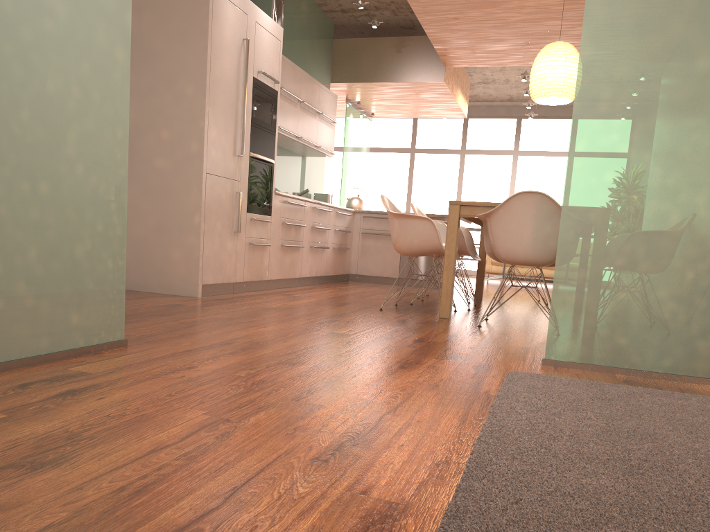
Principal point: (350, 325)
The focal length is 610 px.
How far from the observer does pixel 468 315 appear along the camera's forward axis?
4595mm

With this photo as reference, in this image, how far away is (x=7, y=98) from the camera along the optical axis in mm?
1816

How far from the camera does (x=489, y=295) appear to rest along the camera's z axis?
701 cm

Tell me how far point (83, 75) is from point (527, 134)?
10937mm

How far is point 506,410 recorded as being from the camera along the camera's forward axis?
5.84ft

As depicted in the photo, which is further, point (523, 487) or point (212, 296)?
point (212, 296)

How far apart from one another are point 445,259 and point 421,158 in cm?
874

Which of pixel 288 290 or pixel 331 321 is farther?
pixel 288 290

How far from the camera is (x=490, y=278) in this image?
941 centimetres

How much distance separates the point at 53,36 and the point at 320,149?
17.9ft

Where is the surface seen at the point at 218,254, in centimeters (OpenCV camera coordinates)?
(-101, -54, 468)

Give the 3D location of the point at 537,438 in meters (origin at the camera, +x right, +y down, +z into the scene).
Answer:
(0.47, 0.28, 1.53)

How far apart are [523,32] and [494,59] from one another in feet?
3.24

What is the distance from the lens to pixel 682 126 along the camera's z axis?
2.44 meters

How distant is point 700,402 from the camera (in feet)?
6.85

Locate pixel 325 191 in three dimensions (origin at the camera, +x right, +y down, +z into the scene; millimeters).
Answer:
(-535, -2877, 13139)

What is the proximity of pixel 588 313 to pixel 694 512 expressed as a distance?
5.23 ft

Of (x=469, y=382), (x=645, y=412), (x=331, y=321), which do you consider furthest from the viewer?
(x=331, y=321)

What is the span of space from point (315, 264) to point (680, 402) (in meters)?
4.89

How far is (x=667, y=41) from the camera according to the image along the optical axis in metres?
2.43

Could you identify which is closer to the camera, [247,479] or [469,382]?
[247,479]

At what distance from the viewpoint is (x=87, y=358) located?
217cm

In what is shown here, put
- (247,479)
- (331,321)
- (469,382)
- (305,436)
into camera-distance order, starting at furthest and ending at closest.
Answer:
1. (331,321)
2. (469,382)
3. (305,436)
4. (247,479)
